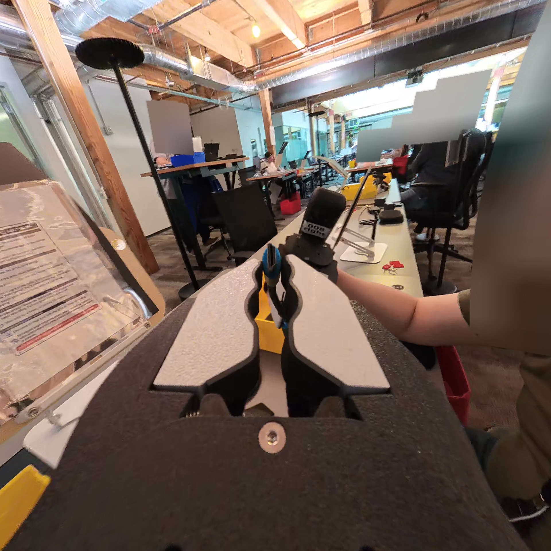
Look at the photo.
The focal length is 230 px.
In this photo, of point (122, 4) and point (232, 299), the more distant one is point (122, 4).
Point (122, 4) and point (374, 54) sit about 14.9 ft from each other.
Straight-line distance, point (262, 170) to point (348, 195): 10.0 ft.
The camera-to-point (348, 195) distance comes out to 6.8 ft.
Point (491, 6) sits 12.1 ft from the camera.
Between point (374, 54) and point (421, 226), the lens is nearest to point (421, 226).
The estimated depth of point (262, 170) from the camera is 15.2 ft.
